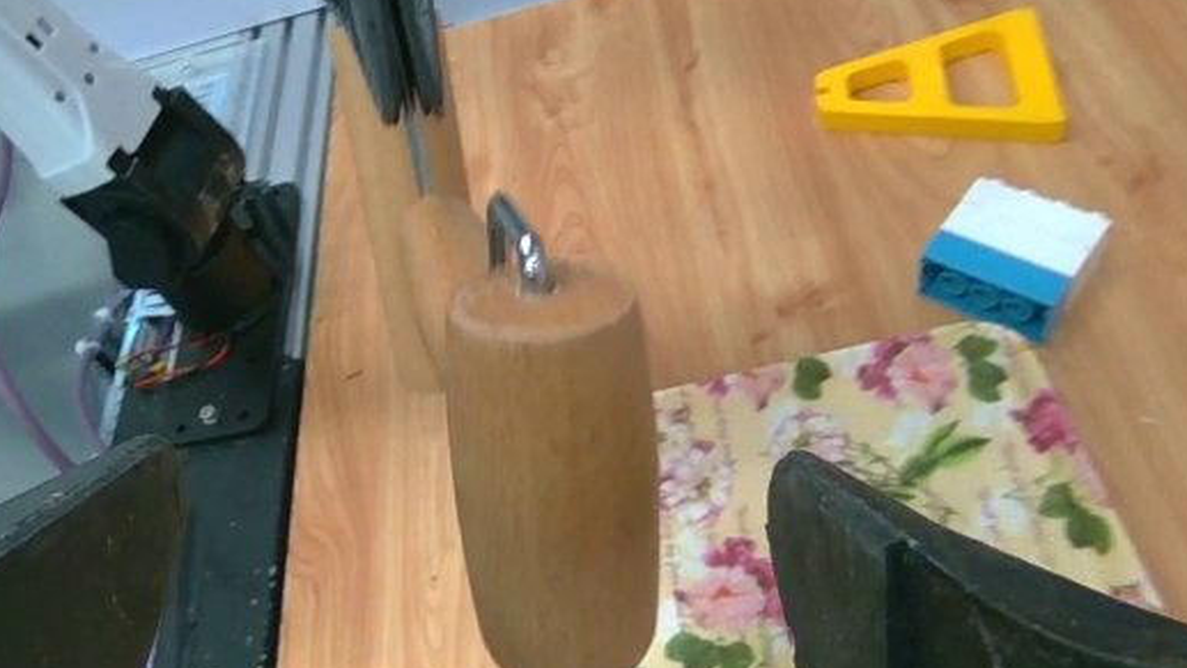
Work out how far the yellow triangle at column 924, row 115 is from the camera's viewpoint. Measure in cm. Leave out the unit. 54.3
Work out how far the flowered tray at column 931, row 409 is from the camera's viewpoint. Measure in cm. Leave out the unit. 45.4
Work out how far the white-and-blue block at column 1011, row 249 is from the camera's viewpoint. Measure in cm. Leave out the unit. 45.8
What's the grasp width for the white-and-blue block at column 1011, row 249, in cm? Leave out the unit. 6.5
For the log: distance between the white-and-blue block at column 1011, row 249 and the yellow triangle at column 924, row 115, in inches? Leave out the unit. 4.7
